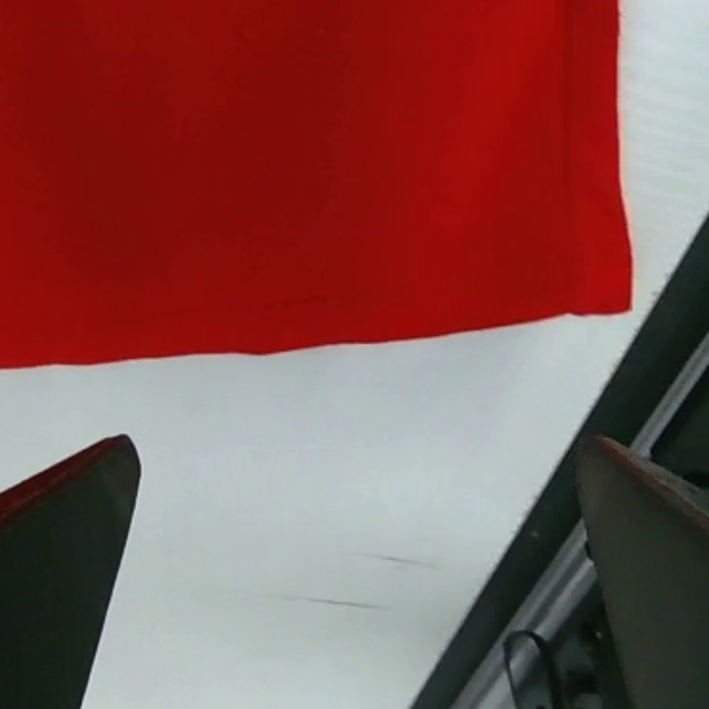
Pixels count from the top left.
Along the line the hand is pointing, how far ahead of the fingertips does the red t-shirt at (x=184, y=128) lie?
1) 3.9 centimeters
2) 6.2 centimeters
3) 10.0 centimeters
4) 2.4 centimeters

3) 10.0 centimeters

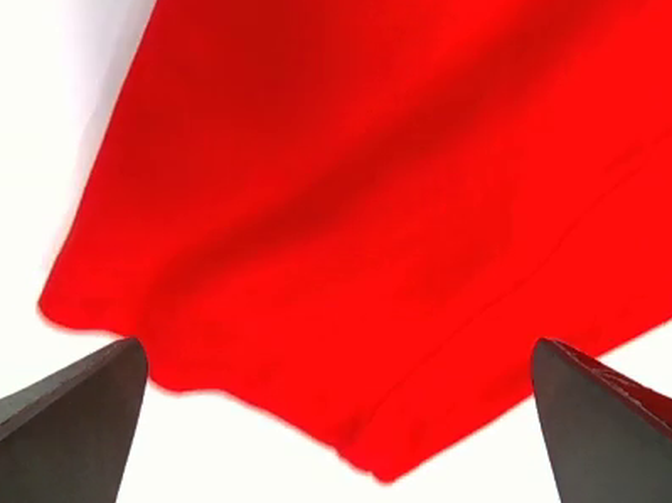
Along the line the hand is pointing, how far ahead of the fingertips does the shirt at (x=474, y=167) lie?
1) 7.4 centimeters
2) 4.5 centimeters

1) 7.4 centimeters

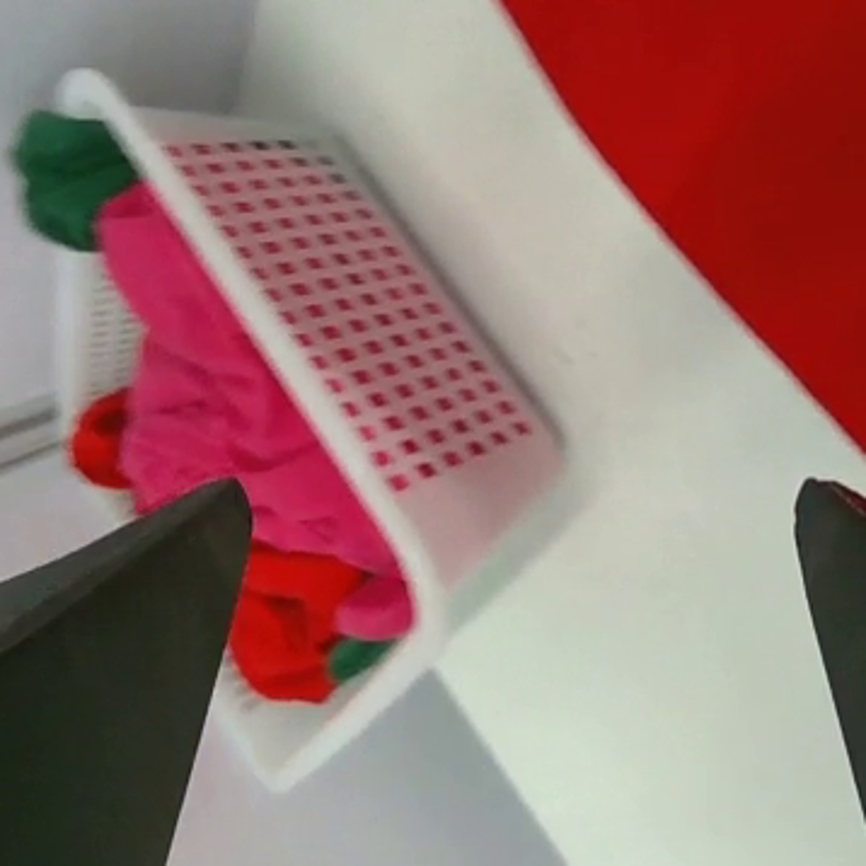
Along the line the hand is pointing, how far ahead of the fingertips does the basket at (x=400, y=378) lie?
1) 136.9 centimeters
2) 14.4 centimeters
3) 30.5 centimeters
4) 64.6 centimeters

2) 14.4 centimeters

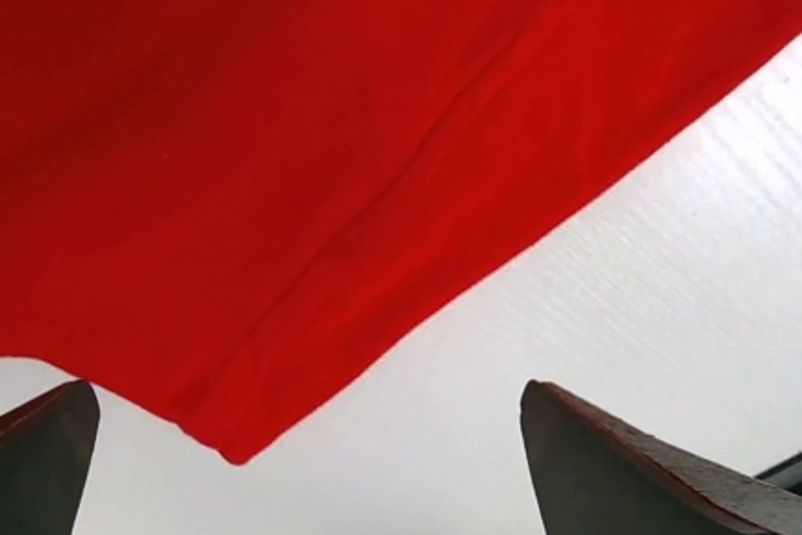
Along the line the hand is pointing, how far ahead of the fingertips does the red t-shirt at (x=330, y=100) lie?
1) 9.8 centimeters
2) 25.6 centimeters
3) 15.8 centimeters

1) 9.8 centimeters

